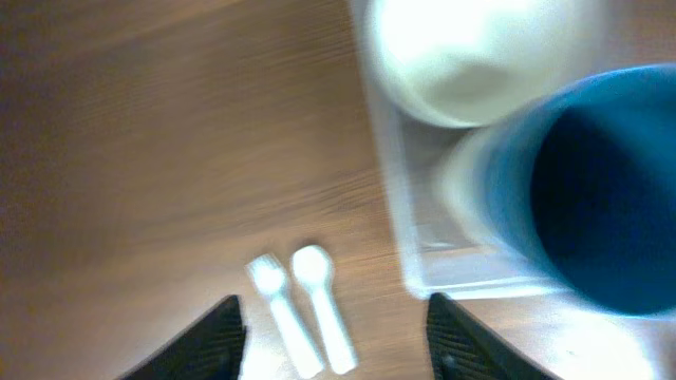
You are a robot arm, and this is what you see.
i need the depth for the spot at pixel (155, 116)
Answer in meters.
0.436 meters.
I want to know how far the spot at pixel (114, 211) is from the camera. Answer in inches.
17.9 inches.
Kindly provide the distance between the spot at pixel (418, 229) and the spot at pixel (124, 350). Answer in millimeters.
432 millimeters.
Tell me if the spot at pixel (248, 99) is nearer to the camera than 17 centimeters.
No.
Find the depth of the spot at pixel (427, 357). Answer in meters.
0.400 meters.
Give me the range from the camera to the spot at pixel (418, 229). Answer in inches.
15.4 inches.
